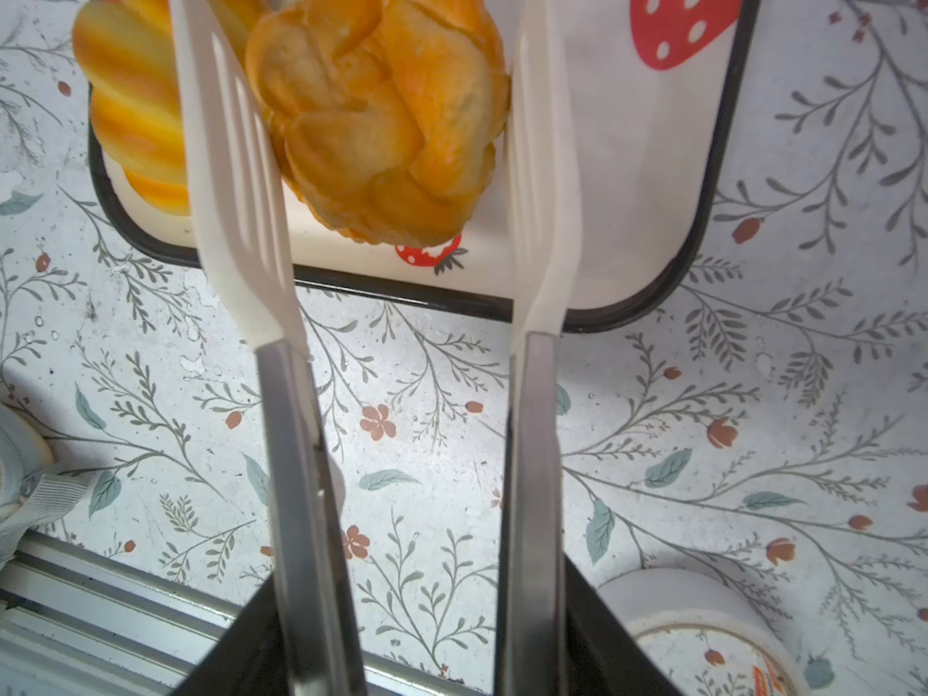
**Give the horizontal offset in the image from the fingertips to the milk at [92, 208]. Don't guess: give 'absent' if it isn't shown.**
absent

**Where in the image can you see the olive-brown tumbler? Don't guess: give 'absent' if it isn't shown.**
absent

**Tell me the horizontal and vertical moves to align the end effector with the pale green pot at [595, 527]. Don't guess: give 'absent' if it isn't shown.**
absent

**What lateral and vertical jog brings the TCP onto the line toward the braided bun at [381, 120]? Don't guess: give 'absent' if it isn't shown.**
left 1.0 cm and up 8.9 cm

